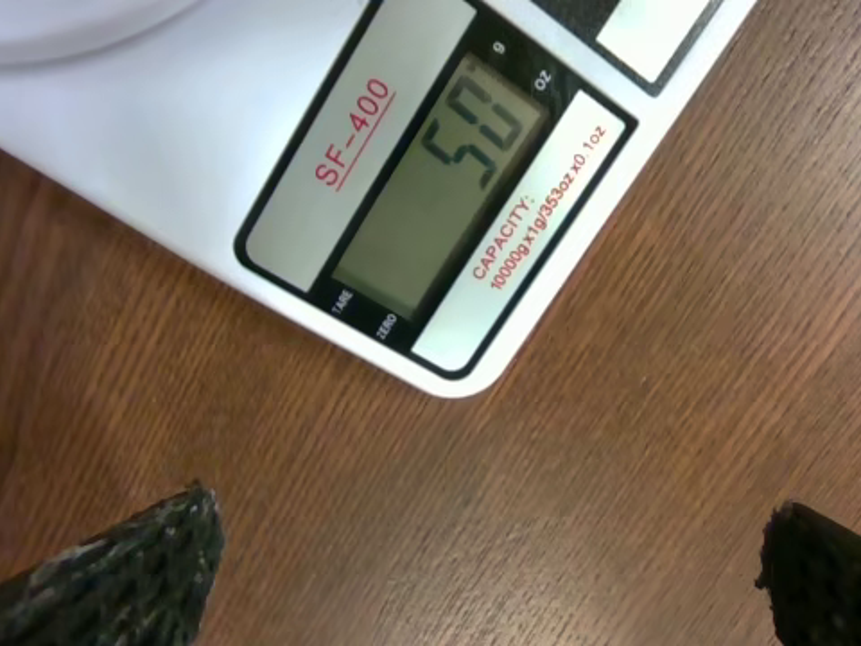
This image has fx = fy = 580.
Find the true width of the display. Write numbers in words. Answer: Two centimetres.
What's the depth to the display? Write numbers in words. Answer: Twelve centimetres.
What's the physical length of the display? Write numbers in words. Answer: Five centimetres.
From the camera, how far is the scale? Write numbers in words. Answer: Eleven centimetres.
